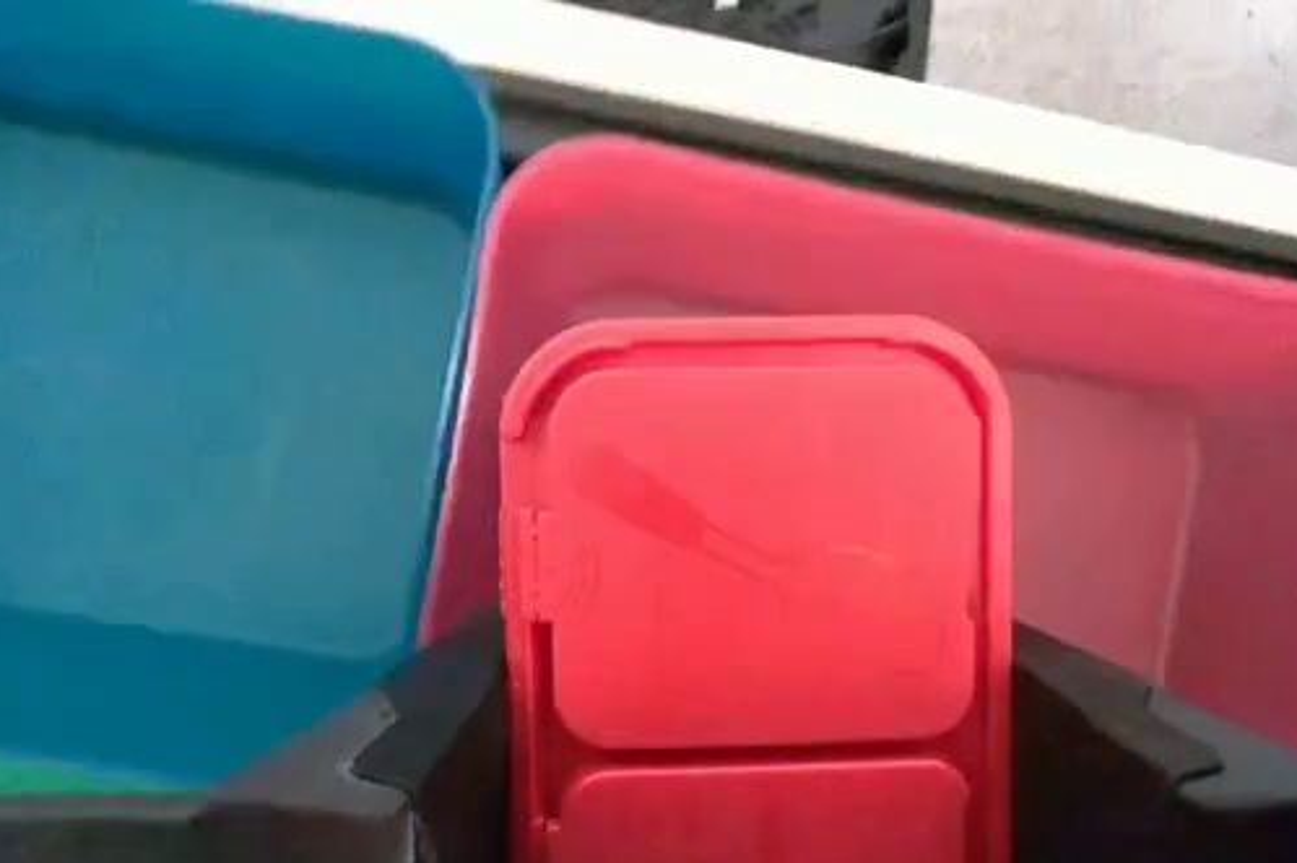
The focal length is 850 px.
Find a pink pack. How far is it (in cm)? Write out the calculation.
Position in the image: (752, 586)
Opposite edges: (508, 626), (1012, 626)
Apparent size = 1012 - 508 = 504 px
Real size ≈ 4.6 cm
Depth = focal length × real size / apparent size = 850 × 4.6 / 504 = 7.8 cm
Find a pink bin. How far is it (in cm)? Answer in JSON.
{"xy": [1269, 495], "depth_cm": 19.5}
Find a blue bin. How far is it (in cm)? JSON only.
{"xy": [100, 391], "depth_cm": 20.0}
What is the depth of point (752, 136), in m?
0.21
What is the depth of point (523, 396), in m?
0.08
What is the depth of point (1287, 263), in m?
0.22
